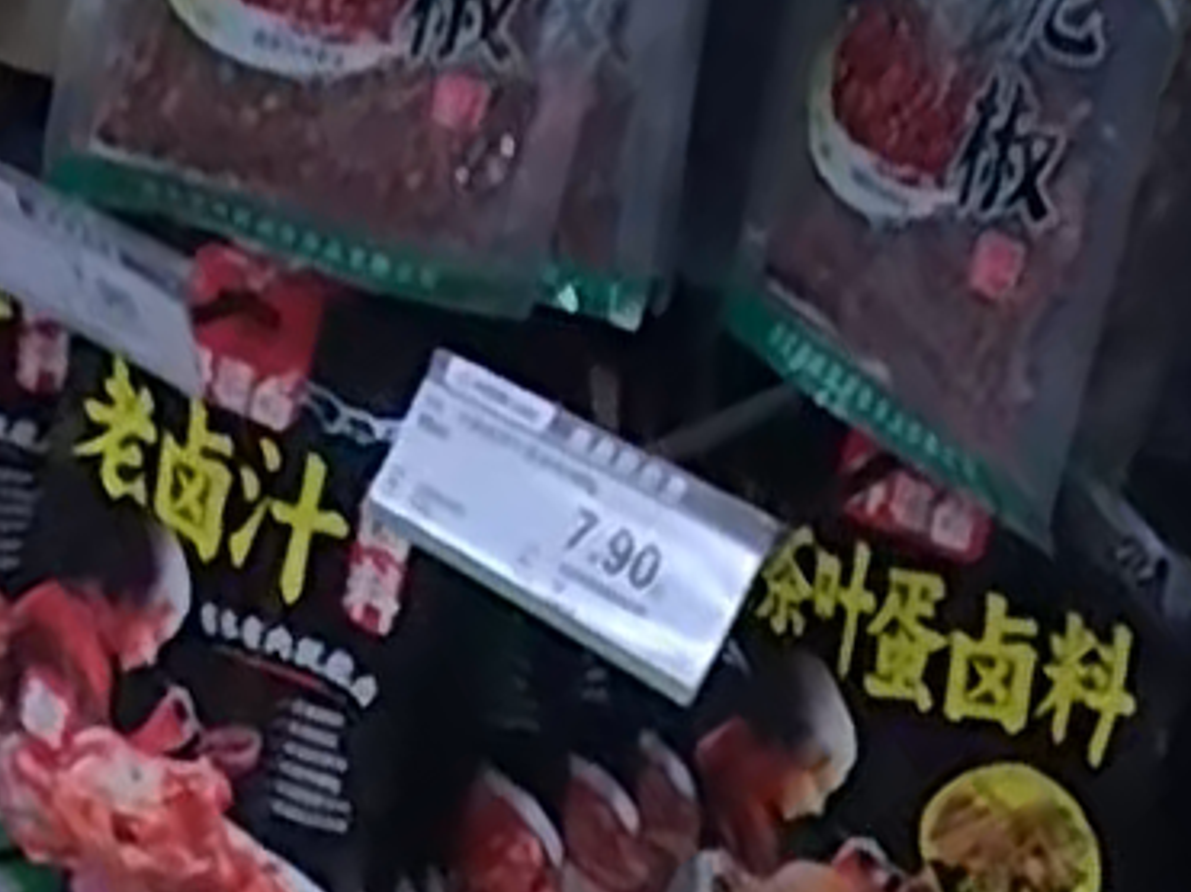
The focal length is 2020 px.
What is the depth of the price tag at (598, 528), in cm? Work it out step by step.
Edge pixels: (395, 434), (737, 618)
Actual size ≈ 8.6 cm
Size in pixels = sqrt((737 - 395)^2 + (618 - 434)^2) = 388 px
Depth = focal length * actual size / size in pixels = 2020 * 8.6 / 388 = 44.8 cm
